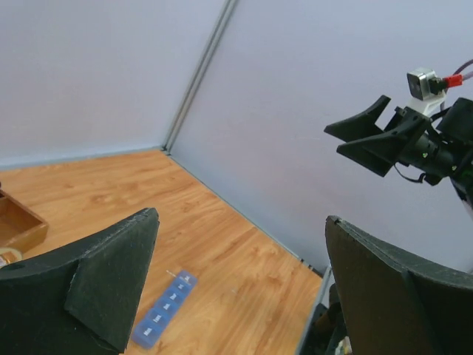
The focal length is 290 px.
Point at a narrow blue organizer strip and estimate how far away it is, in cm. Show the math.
Position in the image: (166, 309)
Edges: (154, 302), (174, 315)
Size in the image = √((174 − 154)² + (315 − 302)²) = 24 px
Real size ≈ 4.2 cm
Distance = focal length × real size / size in the image = 290 × 4.2 / 24 = 50.8 cm
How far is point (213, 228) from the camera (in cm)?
80.9
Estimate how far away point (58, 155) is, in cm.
74.4
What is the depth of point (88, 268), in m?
0.083
